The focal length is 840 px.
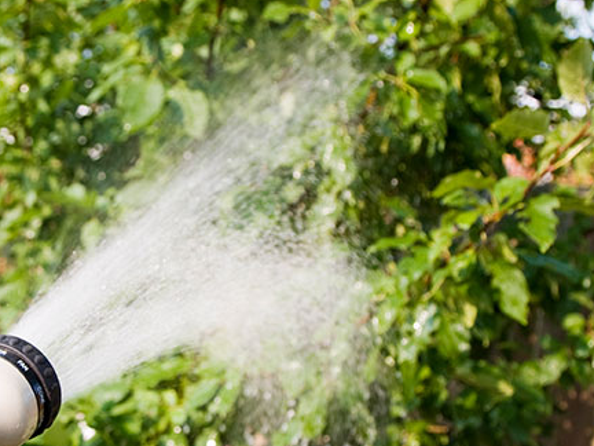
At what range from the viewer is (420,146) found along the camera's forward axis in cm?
225

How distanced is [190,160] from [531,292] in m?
0.88

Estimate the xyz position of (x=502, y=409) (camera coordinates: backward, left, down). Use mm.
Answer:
(-2118, -484, 450)

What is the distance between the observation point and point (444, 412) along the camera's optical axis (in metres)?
2.18

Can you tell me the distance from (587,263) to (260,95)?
863mm

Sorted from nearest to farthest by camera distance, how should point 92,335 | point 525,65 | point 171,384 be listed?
point 92,335
point 171,384
point 525,65

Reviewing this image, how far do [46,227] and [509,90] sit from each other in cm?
130

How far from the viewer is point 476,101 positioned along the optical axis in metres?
2.06

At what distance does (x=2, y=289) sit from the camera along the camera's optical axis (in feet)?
6.41

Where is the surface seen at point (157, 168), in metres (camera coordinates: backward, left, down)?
(-2.06, 0.34, -0.13)

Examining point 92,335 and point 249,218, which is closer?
point 92,335

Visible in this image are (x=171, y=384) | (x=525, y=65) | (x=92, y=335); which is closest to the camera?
(x=92, y=335)

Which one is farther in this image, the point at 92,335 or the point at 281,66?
the point at 281,66

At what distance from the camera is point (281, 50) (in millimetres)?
2215

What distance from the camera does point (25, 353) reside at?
1053 millimetres

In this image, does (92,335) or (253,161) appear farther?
(253,161)

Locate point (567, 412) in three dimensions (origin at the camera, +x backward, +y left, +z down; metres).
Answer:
(-3.31, -0.98, 0.71)

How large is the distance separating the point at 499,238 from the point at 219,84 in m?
0.75

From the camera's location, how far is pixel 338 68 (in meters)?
2.12

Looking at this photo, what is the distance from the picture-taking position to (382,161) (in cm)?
223

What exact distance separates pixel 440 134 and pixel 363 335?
473 millimetres

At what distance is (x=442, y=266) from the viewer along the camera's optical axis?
70.8 inches

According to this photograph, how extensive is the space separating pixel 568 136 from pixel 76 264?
108 cm
